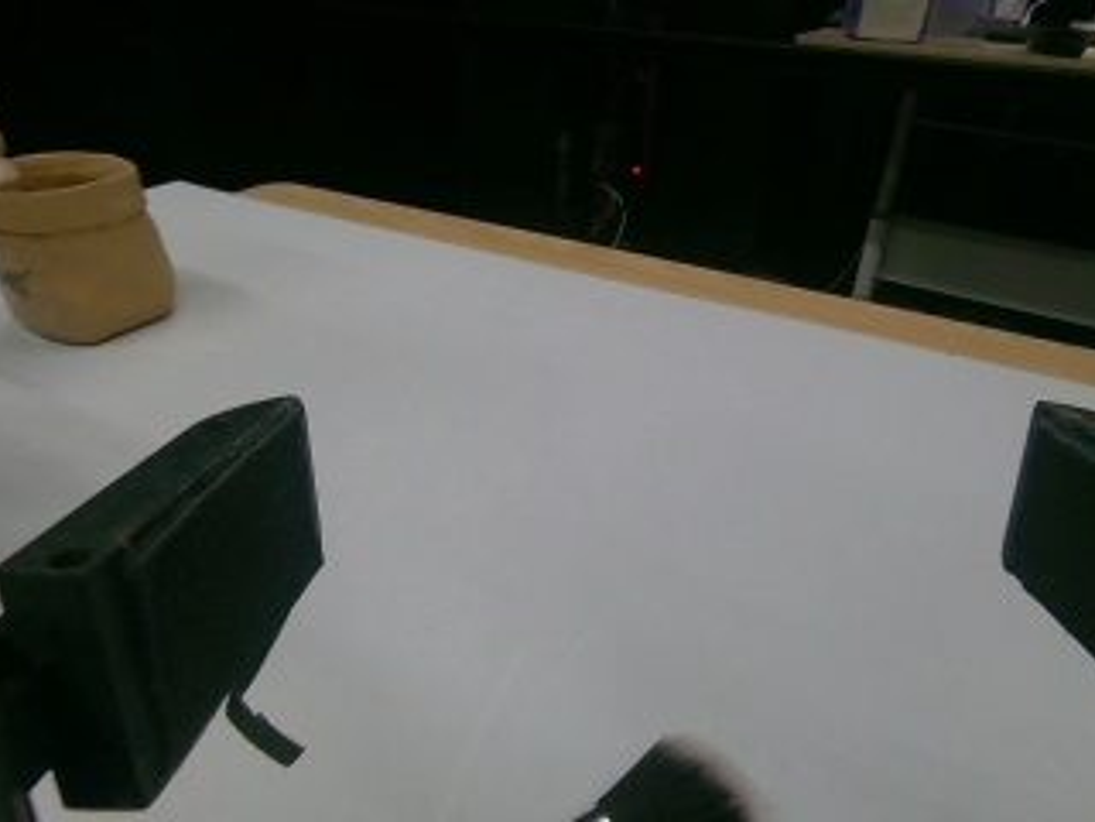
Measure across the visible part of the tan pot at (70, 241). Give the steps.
True size ~ 9.8 cm
Opposite edges: (43, 155), (105, 336)
Apparent size = sqrt((105 - 43)**2 + (336 - 155)**2) = 191 px
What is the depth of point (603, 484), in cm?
28.5
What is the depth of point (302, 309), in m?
0.413
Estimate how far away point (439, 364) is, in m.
0.363
